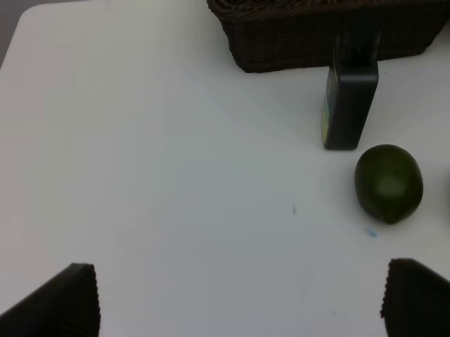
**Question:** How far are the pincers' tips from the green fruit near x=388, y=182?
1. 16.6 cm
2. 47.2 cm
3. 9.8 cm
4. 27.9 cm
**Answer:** 4

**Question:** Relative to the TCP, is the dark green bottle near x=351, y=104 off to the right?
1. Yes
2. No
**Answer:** 1

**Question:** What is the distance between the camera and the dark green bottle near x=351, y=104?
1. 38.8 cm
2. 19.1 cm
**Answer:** 1

